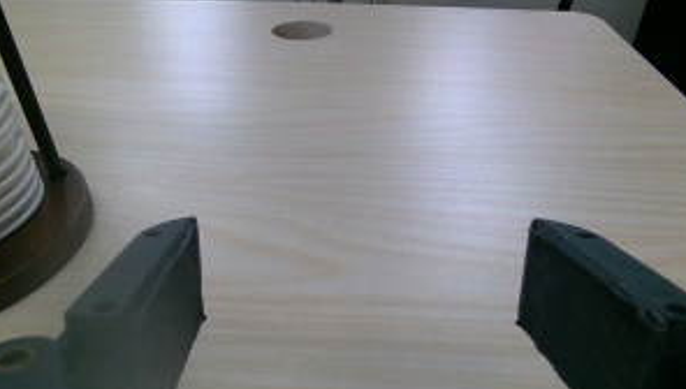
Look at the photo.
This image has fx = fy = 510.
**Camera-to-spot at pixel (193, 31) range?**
40.8 cm.

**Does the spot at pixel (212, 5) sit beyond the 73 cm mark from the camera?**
Nope.

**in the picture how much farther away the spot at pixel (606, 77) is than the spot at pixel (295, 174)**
10.4 cm.

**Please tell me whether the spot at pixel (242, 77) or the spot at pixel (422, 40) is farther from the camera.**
The spot at pixel (422, 40).

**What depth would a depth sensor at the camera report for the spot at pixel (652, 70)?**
35.0 cm.

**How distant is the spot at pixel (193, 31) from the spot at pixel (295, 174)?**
23.4 cm.

